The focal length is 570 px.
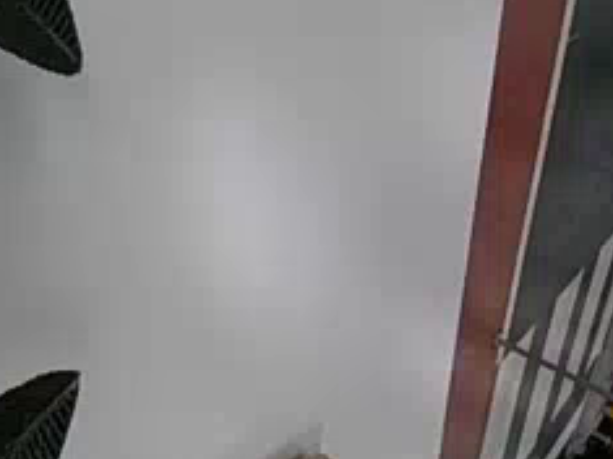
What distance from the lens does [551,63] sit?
273.0 centimetres

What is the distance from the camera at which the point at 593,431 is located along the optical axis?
7900 mm

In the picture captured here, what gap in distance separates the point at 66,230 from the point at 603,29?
3.473 metres

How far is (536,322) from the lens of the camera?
12.972ft

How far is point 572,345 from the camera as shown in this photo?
16.783 feet

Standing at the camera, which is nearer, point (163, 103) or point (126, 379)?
point (163, 103)

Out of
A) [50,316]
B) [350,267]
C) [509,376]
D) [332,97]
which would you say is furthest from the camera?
[509,376]

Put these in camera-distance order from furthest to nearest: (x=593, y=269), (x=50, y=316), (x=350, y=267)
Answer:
(x=593, y=269) > (x=350, y=267) > (x=50, y=316)

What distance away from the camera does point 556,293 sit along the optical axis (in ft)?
13.518

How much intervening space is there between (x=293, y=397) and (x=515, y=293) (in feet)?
10.820

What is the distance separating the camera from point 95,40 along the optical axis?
225 mm

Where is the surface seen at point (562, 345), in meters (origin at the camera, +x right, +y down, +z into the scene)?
(2.186, 0.994, 4.822)

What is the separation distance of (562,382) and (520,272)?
265.0 centimetres

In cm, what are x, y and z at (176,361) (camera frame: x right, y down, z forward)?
(-7.4, 7.5, 32.3)

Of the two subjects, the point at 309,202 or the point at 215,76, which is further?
the point at 309,202

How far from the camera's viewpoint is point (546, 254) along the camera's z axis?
3.624 meters

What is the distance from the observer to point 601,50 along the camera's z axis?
3138 millimetres

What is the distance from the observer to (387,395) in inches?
22.00

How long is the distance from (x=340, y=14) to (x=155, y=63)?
0.126 metres

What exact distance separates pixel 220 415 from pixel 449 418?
331.5 cm

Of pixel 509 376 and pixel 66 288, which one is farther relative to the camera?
pixel 509 376

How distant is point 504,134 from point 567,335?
2.900 m

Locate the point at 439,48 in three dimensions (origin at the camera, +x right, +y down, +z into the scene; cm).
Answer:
(9.8, -13.4, 41.5)
